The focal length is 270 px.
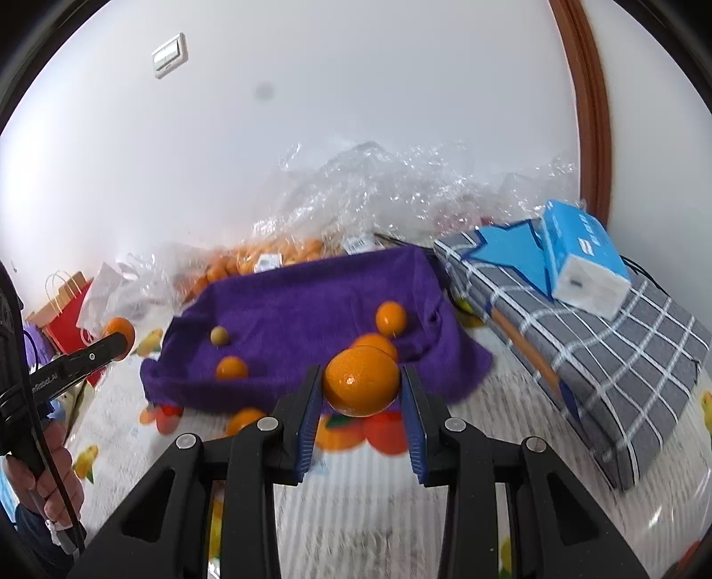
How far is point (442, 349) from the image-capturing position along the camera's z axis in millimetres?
214

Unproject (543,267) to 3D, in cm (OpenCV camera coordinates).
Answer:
(21.6, -4.2, 27.2)

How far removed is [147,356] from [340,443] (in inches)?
14.05

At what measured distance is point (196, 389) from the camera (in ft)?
0.74

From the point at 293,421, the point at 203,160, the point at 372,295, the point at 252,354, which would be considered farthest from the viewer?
the point at 203,160

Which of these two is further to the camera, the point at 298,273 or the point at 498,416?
the point at 298,273

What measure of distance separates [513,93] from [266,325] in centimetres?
57.1

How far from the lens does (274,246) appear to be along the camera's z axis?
456 millimetres

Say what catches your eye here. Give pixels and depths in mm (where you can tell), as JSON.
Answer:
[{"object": "grey checked cushion", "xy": [623, 356]}, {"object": "blue box", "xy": [583, 263], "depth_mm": 191}, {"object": "small tan-green fruit", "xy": [219, 335], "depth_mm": 307}, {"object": "wall switch", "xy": [169, 55]}]

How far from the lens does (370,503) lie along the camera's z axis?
0.499 ft

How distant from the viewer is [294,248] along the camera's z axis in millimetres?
432

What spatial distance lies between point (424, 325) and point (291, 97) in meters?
0.44

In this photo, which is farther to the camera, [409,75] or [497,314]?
[409,75]

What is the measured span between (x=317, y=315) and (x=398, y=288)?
0.10m

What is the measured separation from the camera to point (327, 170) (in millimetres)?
438

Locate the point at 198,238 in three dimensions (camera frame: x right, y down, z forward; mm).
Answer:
(-368, -146, 530)

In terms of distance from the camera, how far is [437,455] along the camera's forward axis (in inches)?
2.60

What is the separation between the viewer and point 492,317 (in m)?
0.24
